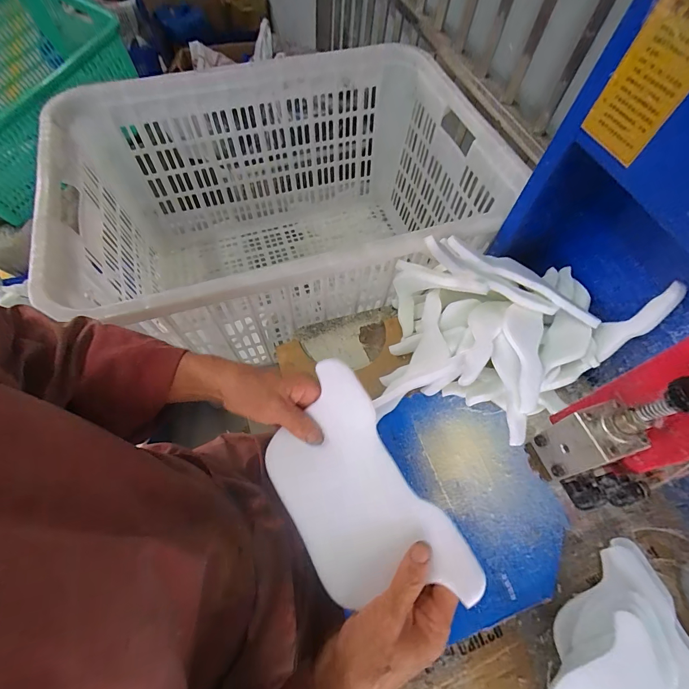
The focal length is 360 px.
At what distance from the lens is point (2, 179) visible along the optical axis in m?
0.796

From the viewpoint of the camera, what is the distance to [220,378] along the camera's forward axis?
348mm

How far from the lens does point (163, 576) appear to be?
10.25 inches

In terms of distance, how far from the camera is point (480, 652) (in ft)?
1.364

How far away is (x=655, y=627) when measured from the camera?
39.9 centimetres

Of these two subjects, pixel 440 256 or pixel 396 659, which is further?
pixel 440 256

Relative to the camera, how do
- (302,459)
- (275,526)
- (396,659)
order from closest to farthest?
1. (396,659)
2. (302,459)
3. (275,526)

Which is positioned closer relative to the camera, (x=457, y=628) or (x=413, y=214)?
(x=457, y=628)

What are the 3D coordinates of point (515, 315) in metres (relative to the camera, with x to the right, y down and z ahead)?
(0.250, -0.043, 0.523)

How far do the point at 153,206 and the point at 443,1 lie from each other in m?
0.808

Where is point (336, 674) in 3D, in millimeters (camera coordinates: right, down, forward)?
(-6, 261, 282)

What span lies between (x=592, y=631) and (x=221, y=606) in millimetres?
412

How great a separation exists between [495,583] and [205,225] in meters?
1.089

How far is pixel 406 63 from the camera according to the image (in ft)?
2.760

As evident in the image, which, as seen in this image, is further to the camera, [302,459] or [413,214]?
[413,214]

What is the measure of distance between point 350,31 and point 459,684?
154.8 centimetres

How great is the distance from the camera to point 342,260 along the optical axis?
0.514 metres

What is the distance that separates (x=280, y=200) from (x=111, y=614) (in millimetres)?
1055

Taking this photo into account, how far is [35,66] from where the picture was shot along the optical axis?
3.532ft

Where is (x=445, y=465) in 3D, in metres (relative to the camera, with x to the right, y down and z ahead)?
(0.144, 0.174, 0.511)

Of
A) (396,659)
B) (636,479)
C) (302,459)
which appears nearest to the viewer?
(636,479)

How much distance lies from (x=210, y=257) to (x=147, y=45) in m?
1.280

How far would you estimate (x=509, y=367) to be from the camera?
516 mm
